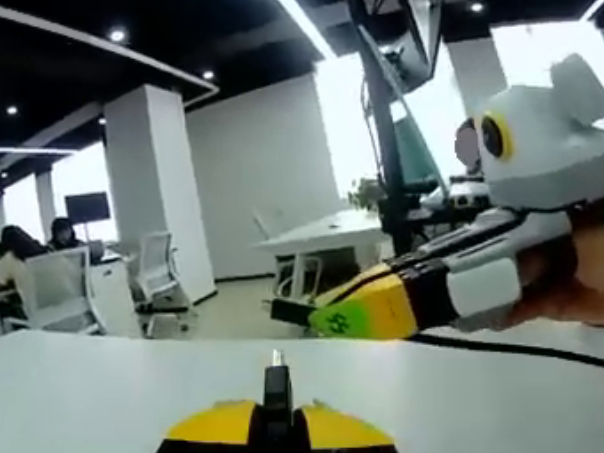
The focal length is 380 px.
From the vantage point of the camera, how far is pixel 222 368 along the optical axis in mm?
424

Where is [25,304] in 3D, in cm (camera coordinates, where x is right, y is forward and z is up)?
(-148.3, 159.1, -43.3)

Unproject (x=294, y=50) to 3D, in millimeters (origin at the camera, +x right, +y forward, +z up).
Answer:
(-70, 4370, 2218)

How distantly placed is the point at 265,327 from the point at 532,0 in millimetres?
4756

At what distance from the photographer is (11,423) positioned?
27.6 cm

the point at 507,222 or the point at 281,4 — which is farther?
the point at 281,4

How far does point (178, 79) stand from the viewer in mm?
4281

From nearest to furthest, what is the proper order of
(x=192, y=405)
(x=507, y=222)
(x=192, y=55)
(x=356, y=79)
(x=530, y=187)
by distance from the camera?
1. (x=530, y=187)
2. (x=507, y=222)
3. (x=192, y=405)
4. (x=192, y=55)
5. (x=356, y=79)

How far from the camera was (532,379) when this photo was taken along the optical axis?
0.259 meters

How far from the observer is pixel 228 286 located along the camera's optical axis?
4.820 m

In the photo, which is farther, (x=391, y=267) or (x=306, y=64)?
(x=306, y=64)

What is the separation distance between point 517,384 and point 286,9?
3161 mm

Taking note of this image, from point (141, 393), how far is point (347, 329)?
314 millimetres

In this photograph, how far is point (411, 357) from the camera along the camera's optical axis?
14.46 inches

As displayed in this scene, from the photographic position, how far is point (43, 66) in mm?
2941

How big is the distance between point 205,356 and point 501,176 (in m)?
0.422

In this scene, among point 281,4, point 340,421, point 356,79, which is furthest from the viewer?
point 356,79

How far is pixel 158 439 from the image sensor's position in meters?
0.273

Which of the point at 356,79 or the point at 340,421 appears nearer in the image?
the point at 340,421

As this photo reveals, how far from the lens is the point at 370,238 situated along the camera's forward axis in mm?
1763

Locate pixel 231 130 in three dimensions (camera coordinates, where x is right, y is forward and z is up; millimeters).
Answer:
(-953, 4976, 1321)

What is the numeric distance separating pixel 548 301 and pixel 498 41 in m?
4.847

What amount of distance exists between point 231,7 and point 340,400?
362.3 cm
